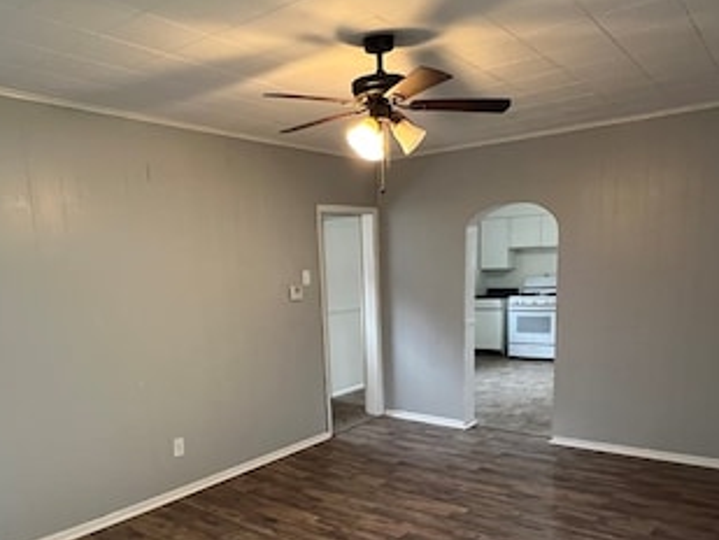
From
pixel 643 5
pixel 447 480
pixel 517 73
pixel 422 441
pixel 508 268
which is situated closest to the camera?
pixel 643 5

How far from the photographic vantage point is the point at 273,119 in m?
4.19

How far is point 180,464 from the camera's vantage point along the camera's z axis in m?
4.00

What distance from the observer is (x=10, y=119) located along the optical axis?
3338mm

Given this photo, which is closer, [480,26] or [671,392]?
[480,26]

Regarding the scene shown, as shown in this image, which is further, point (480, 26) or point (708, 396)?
point (708, 396)

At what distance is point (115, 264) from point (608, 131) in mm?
3684

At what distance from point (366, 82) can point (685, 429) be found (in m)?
3.53

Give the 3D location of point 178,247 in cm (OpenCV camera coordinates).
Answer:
(-127, -11, 411)

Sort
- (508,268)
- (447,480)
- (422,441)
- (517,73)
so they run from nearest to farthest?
1. (517,73)
2. (447,480)
3. (422,441)
4. (508,268)

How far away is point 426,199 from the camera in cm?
564

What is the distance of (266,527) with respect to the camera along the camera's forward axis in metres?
3.43

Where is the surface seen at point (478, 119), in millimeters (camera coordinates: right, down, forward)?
(839, -997, 4420)

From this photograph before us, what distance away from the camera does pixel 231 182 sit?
454cm

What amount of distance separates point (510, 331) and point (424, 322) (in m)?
3.64

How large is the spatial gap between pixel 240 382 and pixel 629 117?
3.52 meters

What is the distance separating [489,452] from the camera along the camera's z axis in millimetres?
4695

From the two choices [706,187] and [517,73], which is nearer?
[517,73]

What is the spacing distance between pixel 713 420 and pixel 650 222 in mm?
1547

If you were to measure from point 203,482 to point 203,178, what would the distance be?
2238mm

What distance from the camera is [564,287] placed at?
4838 millimetres

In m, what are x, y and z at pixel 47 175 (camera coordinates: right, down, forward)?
(-1.79, -0.49, 3.46)

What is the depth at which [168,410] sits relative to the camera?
3.95m
